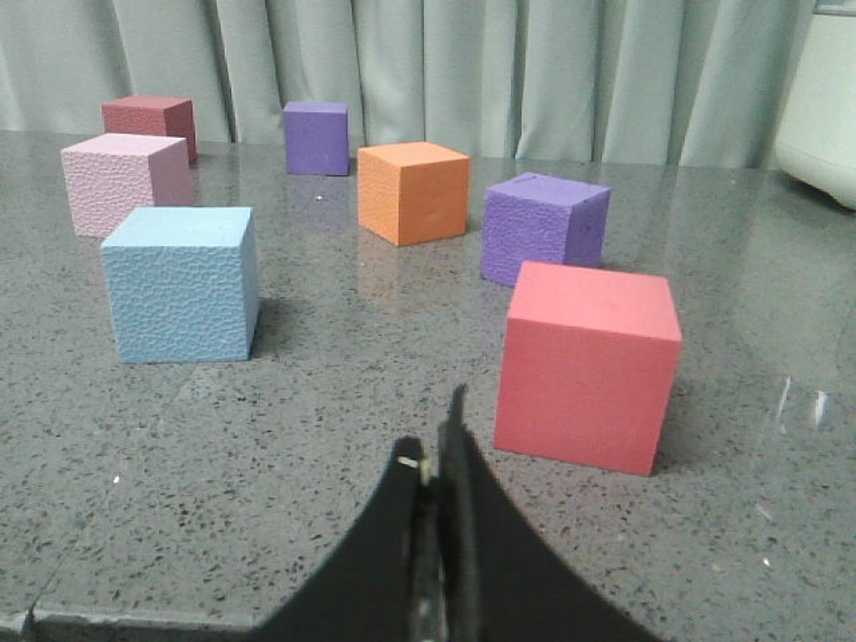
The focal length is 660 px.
How far ahead of your fingertips is the red cube at (587, 364), counting only the way the gripper faces?
Answer:
12.0 centimetres
Within 2.9 centimetres, is the end effector aimed at the red cube at (587, 364)? Return a boolean.
Answer:
false
